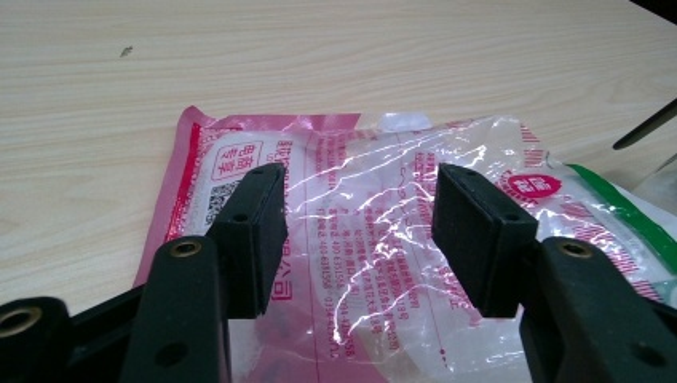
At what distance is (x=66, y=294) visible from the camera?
0.143 m

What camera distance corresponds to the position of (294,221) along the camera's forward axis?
137 millimetres

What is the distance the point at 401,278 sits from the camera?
0.421ft

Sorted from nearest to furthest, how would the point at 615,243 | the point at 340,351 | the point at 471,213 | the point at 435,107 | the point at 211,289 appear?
the point at 211,289
the point at 471,213
the point at 340,351
the point at 615,243
the point at 435,107

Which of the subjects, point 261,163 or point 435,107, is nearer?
point 261,163

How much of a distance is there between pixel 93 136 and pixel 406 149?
17.7 centimetres

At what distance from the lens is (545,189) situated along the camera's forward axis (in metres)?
0.159

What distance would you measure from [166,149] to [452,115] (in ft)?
0.660

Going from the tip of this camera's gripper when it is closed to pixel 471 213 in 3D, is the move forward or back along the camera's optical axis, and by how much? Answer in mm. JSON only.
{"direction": "back", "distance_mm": 29}

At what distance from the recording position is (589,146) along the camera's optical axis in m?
0.269

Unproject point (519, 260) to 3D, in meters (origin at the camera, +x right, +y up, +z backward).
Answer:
(0.040, -0.015, -0.076)

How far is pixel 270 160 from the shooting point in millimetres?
163

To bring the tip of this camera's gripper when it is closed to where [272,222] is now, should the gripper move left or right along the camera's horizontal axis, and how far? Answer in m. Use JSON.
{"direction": "left", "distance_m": 0.026}

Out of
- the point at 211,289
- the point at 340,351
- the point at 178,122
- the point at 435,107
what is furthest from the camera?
the point at 435,107

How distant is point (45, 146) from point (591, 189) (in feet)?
0.920

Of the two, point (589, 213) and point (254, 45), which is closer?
point (589, 213)

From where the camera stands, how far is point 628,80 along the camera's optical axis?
355mm

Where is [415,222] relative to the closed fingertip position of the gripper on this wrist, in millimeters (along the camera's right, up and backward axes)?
(21, -10, -27)

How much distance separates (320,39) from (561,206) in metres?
0.241

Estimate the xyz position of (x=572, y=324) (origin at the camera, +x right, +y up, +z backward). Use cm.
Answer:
(3.7, -2.1, -5.4)

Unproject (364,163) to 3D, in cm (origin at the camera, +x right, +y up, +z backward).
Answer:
(1.2, 1.2, -15.0)

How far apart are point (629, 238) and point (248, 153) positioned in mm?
172

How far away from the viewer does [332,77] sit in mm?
273

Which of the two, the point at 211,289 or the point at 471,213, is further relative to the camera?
the point at 471,213

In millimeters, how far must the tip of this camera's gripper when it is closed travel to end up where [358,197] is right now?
30

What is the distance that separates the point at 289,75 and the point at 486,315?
0.757 ft

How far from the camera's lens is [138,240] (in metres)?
0.163
